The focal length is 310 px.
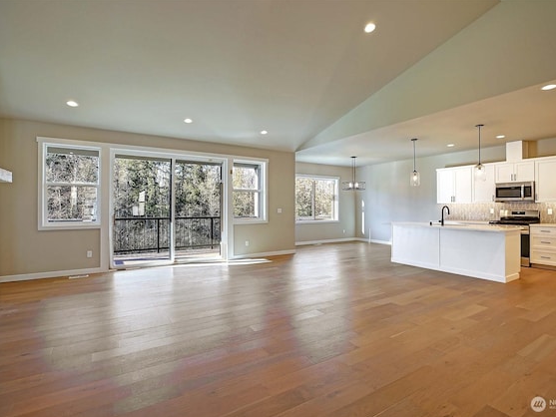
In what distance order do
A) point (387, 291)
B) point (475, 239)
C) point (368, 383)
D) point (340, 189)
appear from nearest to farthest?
point (368, 383), point (387, 291), point (475, 239), point (340, 189)

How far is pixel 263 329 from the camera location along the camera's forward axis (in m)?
3.03

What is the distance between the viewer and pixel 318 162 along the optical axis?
9702 millimetres

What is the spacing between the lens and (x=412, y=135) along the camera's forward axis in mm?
5968

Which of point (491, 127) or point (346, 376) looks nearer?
point (346, 376)

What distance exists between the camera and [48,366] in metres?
2.40

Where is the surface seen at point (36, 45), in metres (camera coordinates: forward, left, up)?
(3.60, 2.74, 1.86)

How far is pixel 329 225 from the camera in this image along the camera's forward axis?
10333 millimetres

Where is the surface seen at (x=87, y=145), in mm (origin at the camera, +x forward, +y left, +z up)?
(5697, 3450, 1149)

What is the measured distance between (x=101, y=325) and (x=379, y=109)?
5112 millimetres

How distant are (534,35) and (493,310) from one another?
317 centimetres

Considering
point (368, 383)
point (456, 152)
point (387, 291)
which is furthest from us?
point (456, 152)

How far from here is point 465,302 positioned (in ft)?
12.4

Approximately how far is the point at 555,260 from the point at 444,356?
16.3 feet

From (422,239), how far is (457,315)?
286cm

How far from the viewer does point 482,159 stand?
7335mm

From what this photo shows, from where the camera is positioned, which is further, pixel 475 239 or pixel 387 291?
pixel 475 239

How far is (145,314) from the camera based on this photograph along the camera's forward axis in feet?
11.5

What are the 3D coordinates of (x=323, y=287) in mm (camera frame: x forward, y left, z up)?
(4539, -681, -1169)

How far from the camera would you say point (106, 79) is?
4.27m

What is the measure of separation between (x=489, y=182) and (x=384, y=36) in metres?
4.72

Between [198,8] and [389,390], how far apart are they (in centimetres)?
385

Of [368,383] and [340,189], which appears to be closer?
[368,383]
